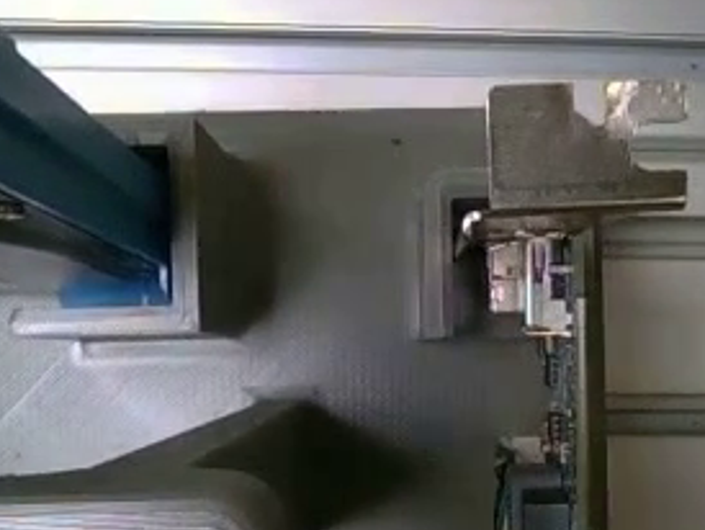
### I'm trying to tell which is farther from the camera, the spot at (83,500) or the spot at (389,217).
spot at (389,217)

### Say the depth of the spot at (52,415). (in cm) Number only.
21.5

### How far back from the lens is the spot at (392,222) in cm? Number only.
21.6

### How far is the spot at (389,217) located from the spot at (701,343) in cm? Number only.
7.3

